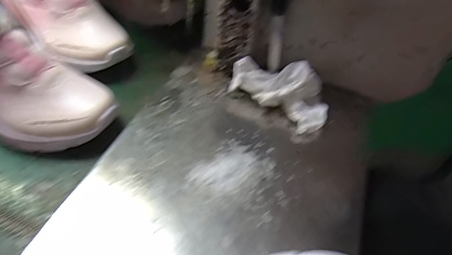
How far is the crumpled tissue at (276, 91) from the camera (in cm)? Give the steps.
Endpoints: (234, 63), (327, 116)
Physical size ≈ 11.7 cm
Size in pixels = √((327 - 234)² + (116 - 63)²) = 107 px
Focal length ≈ 350 px
Distance from the camera = focal length · physical size / size in pixels = 350 · 11.7 / 107 = 38.3 cm
